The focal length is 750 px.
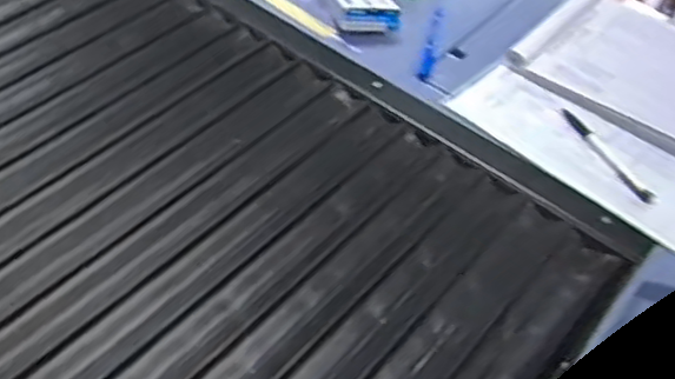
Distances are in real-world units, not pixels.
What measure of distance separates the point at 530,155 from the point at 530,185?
0.04m

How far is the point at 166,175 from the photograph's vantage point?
73.6 cm

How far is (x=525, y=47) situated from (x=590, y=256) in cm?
28.5

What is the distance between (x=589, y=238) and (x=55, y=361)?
0.49 metres

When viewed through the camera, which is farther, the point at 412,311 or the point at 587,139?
the point at 587,139

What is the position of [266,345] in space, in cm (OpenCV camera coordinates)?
(-5.8, 12.8, 61.8)

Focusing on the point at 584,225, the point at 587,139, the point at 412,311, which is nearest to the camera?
the point at 412,311

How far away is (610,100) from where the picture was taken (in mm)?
828

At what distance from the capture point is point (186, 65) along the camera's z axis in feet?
2.71

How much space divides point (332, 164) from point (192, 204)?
0.15m

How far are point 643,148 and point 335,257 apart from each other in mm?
353

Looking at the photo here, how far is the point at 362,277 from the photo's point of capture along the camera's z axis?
676mm

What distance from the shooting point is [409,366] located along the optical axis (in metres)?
0.62

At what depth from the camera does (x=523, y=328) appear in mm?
665

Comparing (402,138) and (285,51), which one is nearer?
(402,138)

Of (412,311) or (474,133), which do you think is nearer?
(412,311)

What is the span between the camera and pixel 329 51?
86.6 cm

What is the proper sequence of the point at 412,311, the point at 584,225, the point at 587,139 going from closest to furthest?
1. the point at 412,311
2. the point at 584,225
3. the point at 587,139

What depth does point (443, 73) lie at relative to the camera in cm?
85.9

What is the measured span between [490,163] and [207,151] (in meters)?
0.29

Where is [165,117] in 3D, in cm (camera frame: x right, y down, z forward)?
(-17.4, -7.3, 76.1)

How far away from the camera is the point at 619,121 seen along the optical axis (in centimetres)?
81.3

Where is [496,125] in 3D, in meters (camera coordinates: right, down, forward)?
(0.168, -0.068, 0.796)
